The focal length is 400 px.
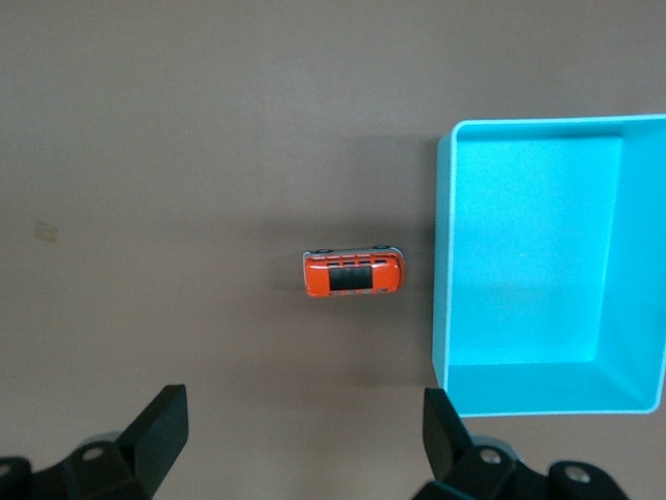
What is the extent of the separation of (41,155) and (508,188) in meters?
0.573

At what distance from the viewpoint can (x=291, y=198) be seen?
1.633ft

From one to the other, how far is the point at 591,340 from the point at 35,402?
2.518ft

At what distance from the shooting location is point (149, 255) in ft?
1.691

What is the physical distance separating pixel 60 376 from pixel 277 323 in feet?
1.038

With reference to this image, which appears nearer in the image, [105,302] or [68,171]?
[68,171]

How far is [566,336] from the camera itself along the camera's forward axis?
529 mm

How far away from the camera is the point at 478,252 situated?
19.94 inches

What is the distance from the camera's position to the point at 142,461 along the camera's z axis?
0.116 metres

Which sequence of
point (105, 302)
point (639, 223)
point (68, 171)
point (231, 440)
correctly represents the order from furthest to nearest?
1. point (231, 440)
2. point (105, 302)
3. point (68, 171)
4. point (639, 223)

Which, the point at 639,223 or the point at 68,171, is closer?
the point at 639,223

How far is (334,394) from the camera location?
0.556 meters

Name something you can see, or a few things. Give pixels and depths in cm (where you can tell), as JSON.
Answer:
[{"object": "box", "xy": [441, 261]}, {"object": "bus", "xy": [354, 272], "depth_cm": 46.0}]

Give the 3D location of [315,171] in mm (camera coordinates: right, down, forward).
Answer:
(-24, -97, 490)

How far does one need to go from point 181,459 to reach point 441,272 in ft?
1.512

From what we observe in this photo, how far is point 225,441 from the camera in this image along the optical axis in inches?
22.60

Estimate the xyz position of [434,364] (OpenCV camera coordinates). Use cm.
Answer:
(12.9, 14.7, 52.5)

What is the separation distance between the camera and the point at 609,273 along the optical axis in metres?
0.496
